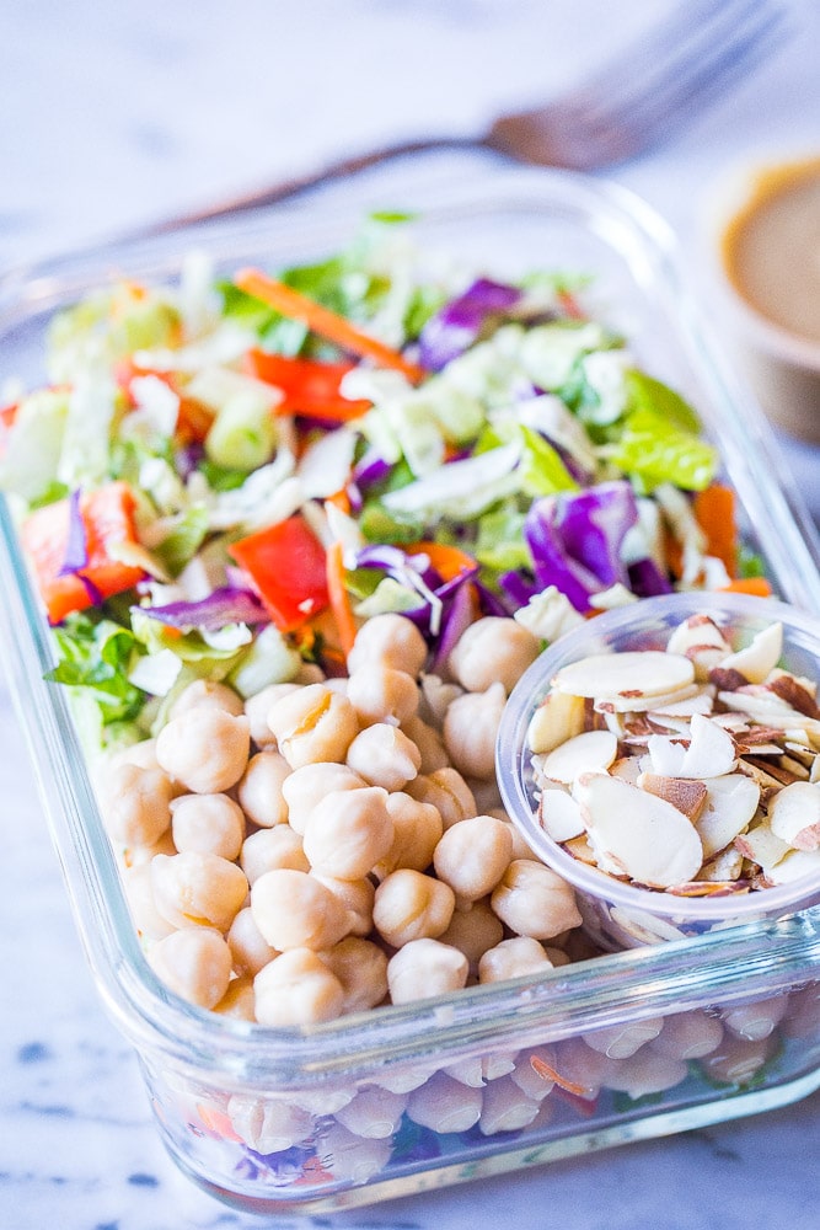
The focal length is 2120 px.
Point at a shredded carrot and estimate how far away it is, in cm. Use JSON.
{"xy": [323, 321], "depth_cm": 37.1}
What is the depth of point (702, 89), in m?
0.455
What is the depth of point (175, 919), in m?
0.284
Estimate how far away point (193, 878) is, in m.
0.283
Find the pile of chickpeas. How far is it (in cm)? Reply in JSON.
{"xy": [338, 837], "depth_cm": 27.7}
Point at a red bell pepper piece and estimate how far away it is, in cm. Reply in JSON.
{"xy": [98, 543], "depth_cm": 33.3}
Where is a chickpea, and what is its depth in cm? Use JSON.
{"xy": [298, 910], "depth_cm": 27.3}
